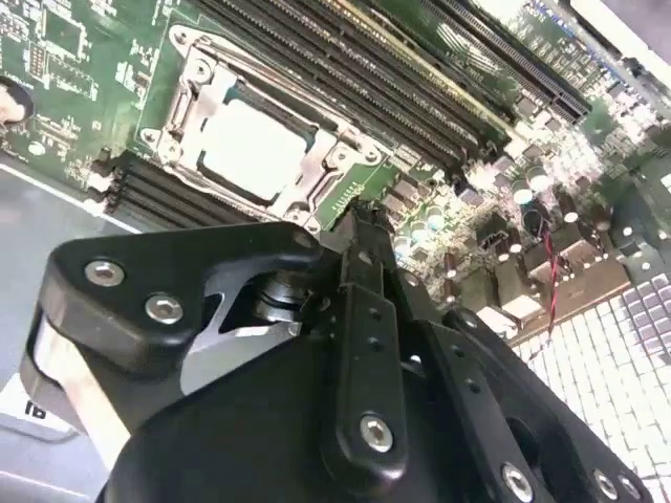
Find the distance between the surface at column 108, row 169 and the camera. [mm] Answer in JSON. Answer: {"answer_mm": 204}
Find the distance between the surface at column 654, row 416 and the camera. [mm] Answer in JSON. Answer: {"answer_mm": 148}
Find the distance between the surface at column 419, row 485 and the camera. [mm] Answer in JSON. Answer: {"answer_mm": 64}
